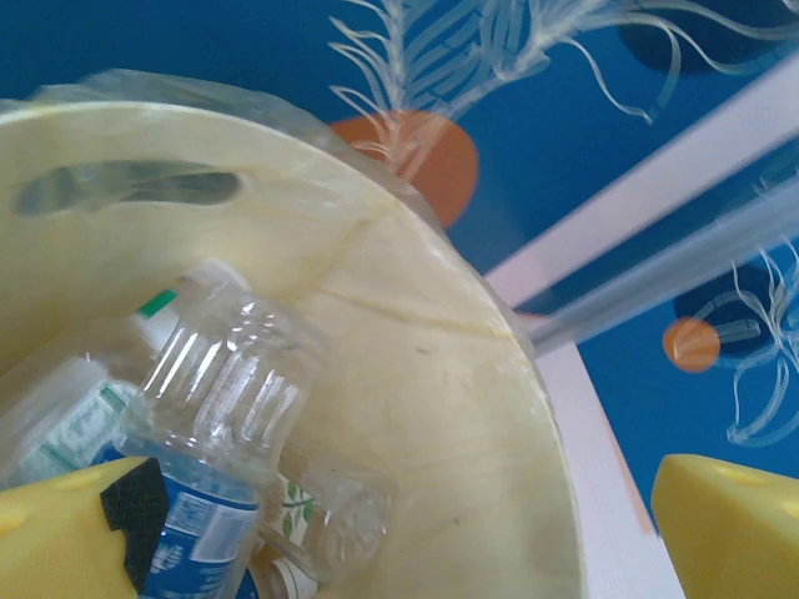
<question>What is the remaining forward travel for the fingers to reach the bin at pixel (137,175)?
1: 7 cm
2: 4 cm
3: 13 cm</question>
<answer>3</answer>
<question>To center the gripper on the bin, go left or right?
1: right
2: left</question>
<answer>2</answer>
<question>Relative to the claw's center line in the wrist camera, how far up or down is the bin?
1: 3 cm down
2: 3 cm up</question>
<answer>2</answer>
